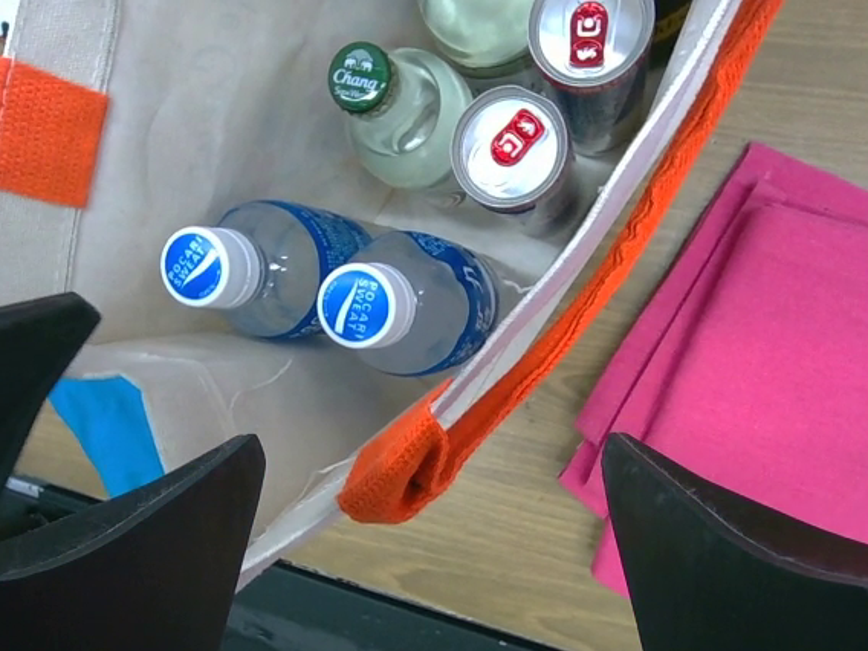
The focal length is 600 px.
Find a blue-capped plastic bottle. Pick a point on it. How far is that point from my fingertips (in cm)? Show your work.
Where the fingertips would meet: at (428, 449), depth ≈ 14.9 cm
Blue-capped plastic bottle: at (416, 301), depth ≈ 22.3 cm
Ahead = object depth − fingertip depth = 22.3 − 14.9 = 7.4 cm
Right of the fingertips ≈ -0.8 cm
Down from the fingertips ≈ -4.5 cm
Straight-line distance = √(ahead² + right² + down²) = √(7.4² + (-0.8)² + (-4.5)²) = 8.7 cm
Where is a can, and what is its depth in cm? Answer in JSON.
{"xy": [590, 45], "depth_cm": 24.7}
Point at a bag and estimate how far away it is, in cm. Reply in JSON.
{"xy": [132, 118], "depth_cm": 21.0}
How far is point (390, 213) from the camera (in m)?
0.413
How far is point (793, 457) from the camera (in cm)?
33.6
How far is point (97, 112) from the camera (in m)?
0.196
